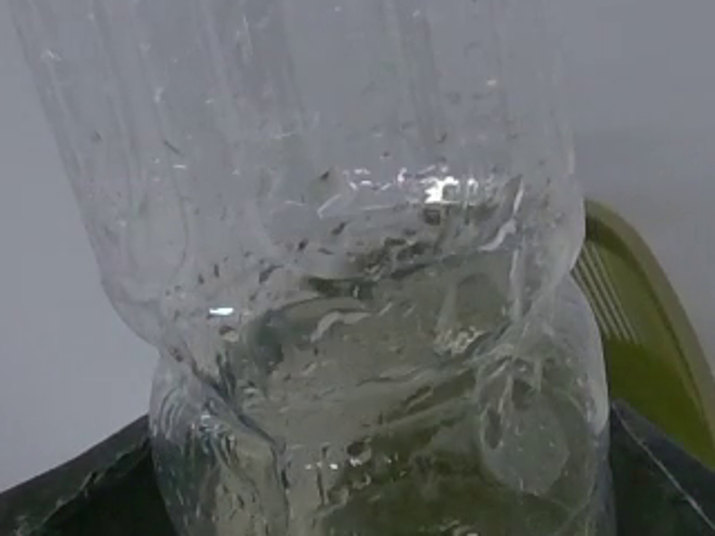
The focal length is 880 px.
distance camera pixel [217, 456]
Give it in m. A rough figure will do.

0.12m

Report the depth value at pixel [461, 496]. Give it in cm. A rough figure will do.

11cm

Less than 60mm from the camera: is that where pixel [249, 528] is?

no

